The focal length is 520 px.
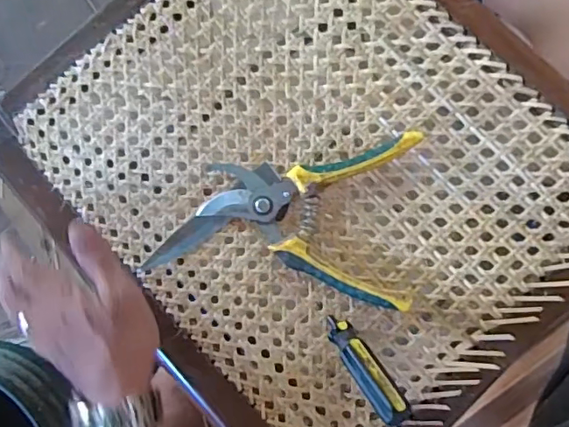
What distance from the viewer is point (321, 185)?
16.31 inches

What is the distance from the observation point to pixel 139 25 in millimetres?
458

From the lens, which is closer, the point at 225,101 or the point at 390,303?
the point at 390,303

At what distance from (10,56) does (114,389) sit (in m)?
0.85

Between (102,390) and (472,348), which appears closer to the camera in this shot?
(102,390)

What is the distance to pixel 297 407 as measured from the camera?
43.0 cm

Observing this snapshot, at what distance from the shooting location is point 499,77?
0.41 meters

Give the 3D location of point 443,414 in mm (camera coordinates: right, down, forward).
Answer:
(125, 158, 406)

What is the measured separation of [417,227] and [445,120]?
0.09 m

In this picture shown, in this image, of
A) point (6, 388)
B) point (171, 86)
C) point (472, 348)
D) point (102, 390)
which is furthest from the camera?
point (6, 388)

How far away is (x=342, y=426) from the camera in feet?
1.39

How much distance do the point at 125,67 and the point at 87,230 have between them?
0.16 meters

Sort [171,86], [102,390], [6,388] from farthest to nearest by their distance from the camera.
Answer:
1. [6,388]
2. [171,86]
3. [102,390]

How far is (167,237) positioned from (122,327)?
0.10m

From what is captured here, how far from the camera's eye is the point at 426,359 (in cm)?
41.4

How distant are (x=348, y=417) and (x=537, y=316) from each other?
0.553 ft

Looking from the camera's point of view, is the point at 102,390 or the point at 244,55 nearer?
the point at 102,390

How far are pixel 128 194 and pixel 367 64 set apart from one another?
0.762 feet

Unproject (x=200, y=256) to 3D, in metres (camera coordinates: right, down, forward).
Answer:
(-0.071, 0.037, 0.445)

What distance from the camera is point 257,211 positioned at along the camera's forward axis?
0.42 metres

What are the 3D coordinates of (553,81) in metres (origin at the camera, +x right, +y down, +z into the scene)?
(0.210, -0.103, 0.403)

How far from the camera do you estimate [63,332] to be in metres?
0.38

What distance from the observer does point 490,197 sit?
0.41 m
